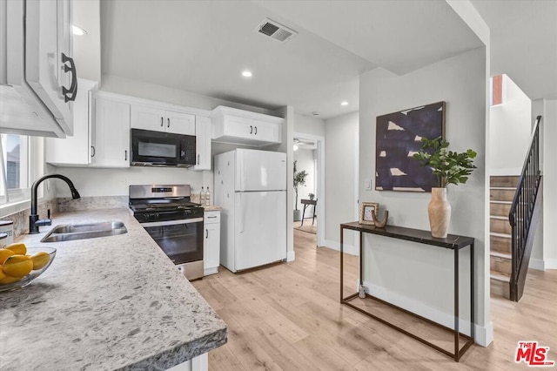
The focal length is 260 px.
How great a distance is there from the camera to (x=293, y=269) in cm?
357

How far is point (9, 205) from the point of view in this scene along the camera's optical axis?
4.81 feet

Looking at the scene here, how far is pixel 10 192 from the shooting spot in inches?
66.4

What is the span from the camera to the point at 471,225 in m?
1.99

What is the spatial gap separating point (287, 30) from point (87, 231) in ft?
7.25

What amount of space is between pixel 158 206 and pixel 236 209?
3.00ft

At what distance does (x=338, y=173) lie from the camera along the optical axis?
4590 mm

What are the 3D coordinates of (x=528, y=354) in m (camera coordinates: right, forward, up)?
(1.73, 1.79, -1.17)

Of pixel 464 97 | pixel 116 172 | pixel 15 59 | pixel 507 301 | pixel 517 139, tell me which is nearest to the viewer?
pixel 15 59

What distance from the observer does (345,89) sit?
10.8 ft

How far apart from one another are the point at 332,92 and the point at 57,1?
10.2 ft

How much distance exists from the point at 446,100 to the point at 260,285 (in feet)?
8.54

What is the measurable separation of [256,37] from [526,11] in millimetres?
1959

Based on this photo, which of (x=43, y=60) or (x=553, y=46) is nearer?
(x=43, y=60)

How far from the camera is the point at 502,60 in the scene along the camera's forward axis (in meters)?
2.54

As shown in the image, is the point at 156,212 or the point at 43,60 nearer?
the point at 43,60

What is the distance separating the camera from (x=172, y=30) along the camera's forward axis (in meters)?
2.06

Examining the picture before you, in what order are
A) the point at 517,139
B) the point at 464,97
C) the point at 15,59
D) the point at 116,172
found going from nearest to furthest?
1. the point at 15,59
2. the point at 464,97
3. the point at 116,172
4. the point at 517,139

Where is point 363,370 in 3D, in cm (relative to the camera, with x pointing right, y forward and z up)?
(54, 166, -119)

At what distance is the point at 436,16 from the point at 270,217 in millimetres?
2766

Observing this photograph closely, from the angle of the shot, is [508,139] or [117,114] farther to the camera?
[508,139]

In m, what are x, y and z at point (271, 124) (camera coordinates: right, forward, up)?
(-0.10, 3.86, 0.91)

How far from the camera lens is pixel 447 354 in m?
1.79
